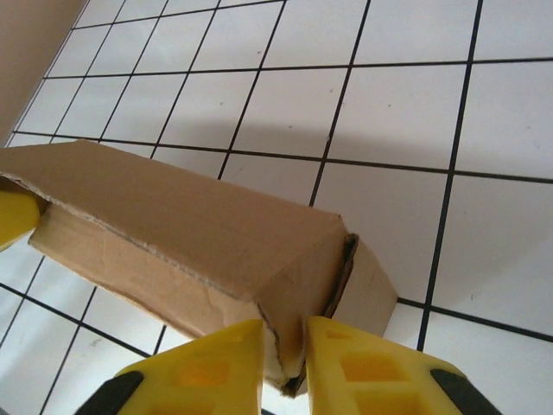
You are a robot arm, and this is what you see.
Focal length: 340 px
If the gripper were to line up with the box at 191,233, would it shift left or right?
It's left for the box at 191,233.
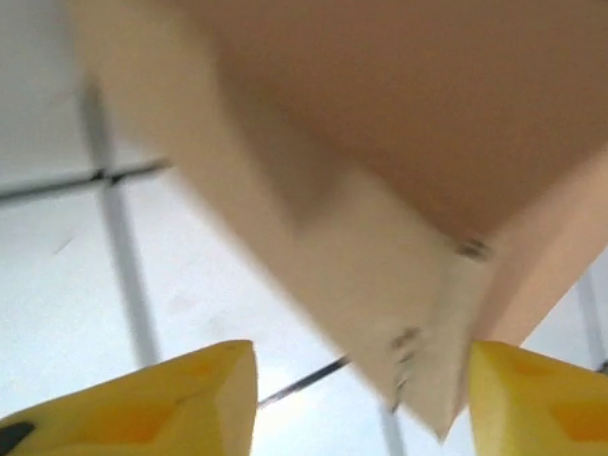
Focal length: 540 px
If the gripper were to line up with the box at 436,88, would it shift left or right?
It's right for the box at 436,88.
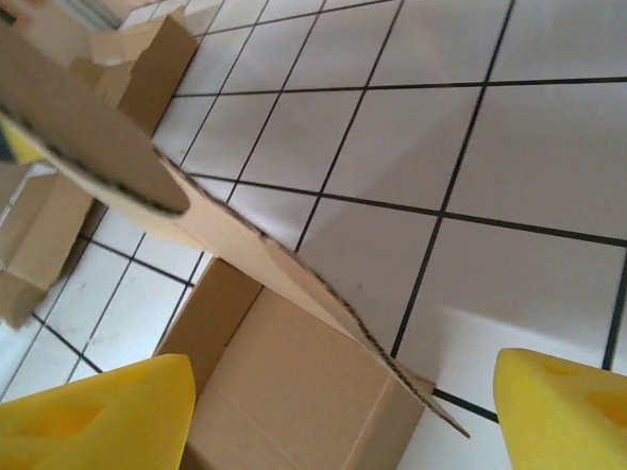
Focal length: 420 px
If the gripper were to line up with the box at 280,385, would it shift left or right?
It's left for the box at 280,385.
